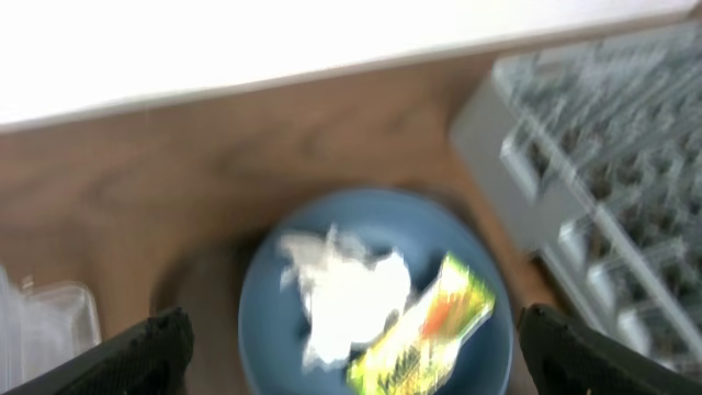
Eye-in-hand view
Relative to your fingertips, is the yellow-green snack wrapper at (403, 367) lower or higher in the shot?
lower

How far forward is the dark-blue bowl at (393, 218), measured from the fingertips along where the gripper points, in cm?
20.6 cm

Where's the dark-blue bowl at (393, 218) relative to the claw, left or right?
right

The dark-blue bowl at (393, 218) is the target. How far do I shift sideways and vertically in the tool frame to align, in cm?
3.5 cm to the right / 8.4 cm down

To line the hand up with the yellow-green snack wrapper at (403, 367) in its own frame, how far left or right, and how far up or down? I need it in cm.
3.8 cm to the right / 16.4 cm down

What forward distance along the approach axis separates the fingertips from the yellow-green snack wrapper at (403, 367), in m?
0.117 m

